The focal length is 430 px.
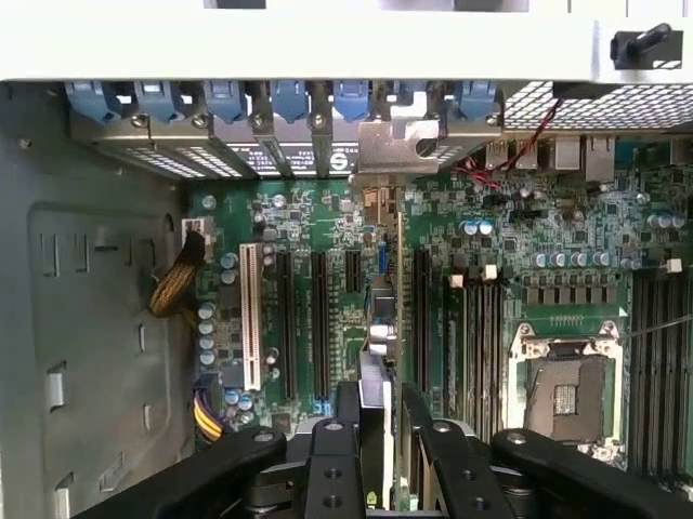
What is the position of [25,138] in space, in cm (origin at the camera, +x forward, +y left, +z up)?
(12.2, 9.3, 3.6)

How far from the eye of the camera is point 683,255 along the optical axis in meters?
0.267

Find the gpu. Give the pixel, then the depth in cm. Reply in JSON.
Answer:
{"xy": [381, 325], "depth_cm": 14.8}

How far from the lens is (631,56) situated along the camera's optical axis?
0.359 feet

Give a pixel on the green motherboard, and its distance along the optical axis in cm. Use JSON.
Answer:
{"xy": [326, 216], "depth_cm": 25.7}

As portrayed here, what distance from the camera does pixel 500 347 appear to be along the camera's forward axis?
0.864 ft

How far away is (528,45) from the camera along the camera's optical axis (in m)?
0.107

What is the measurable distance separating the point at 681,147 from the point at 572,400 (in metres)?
0.164

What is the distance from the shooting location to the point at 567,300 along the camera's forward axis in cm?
26.1

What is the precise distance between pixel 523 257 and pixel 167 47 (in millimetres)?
229

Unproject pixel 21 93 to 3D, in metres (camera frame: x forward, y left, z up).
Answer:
(0.120, 0.092, 0.049)

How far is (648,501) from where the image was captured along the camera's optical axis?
76mm

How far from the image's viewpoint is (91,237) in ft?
0.517

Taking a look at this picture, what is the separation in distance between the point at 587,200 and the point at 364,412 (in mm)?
218

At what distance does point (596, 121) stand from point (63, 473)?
0.874 ft

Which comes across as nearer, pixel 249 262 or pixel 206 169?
pixel 206 169

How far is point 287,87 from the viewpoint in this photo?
0.429 ft

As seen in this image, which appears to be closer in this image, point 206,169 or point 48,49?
point 48,49

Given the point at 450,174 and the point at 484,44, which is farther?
the point at 450,174
